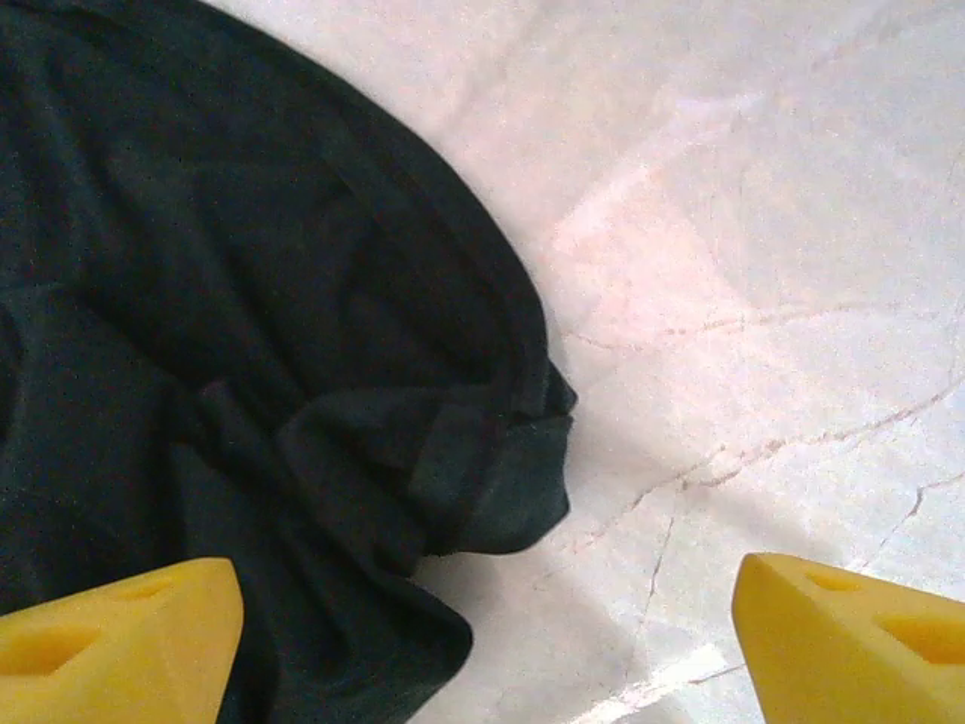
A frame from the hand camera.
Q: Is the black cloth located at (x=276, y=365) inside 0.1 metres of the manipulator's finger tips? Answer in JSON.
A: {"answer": false}
